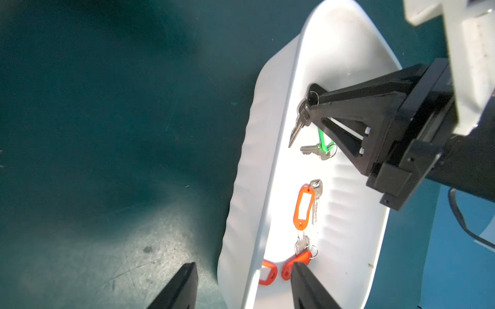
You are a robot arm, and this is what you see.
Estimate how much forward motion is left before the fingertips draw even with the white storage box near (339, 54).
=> 87 millimetres
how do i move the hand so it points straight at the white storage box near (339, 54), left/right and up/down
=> 70 millimetres right, 98 millimetres up
